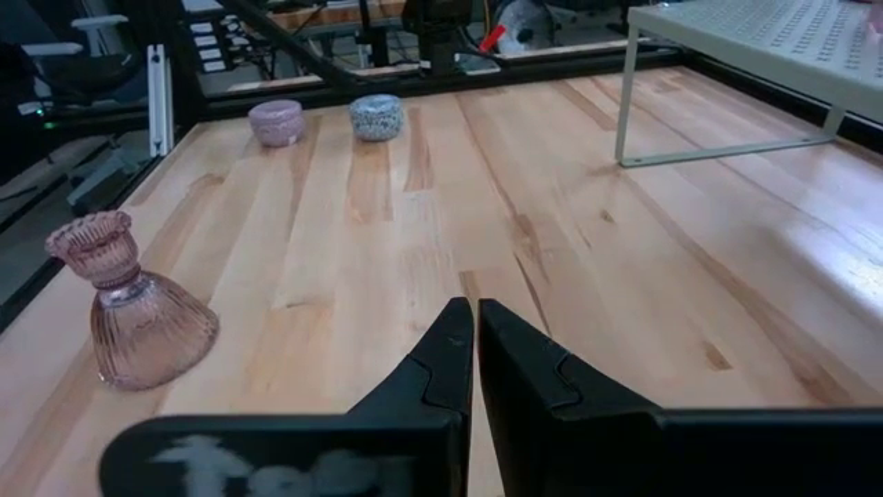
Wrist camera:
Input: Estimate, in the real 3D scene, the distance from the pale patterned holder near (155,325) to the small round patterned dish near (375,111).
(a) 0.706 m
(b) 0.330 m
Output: (b) 0.330 m
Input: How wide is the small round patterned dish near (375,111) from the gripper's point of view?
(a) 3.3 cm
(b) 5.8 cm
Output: (b) 5.8 cm
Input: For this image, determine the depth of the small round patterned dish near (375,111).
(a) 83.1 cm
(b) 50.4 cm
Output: (b) 50.4 cm
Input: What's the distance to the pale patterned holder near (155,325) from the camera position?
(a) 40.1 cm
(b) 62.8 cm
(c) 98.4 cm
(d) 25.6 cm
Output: (d) 25.6 cm
